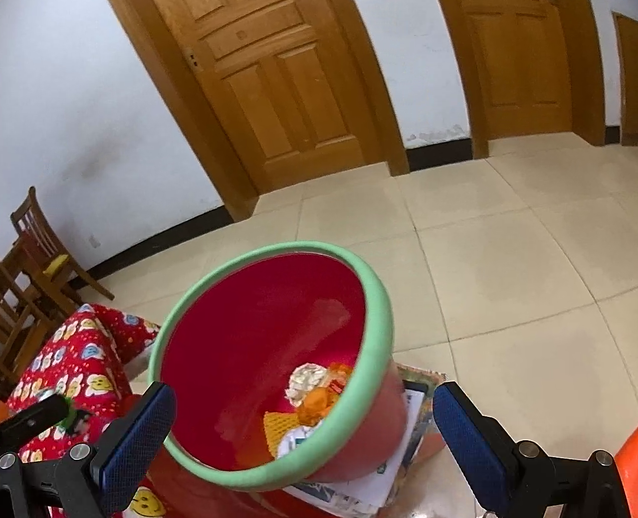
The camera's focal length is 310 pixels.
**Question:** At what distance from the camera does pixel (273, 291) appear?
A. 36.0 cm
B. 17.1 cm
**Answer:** A.

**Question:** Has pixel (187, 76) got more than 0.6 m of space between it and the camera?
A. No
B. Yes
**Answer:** B.

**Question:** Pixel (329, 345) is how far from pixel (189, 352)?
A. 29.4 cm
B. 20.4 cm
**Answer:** B.

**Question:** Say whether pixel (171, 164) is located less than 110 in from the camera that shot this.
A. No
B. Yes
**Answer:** B.

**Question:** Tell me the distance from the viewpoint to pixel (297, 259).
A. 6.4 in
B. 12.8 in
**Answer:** B.

